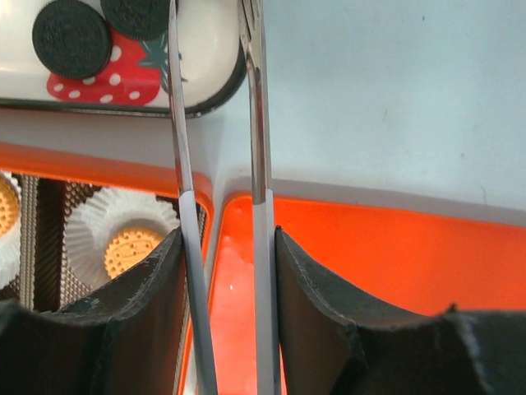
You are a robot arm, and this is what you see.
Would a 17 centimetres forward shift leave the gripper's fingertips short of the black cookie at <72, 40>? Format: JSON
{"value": false}
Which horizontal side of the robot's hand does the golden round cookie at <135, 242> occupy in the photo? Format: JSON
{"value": "left"}
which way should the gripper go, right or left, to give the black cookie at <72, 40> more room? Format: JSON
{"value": "right"}
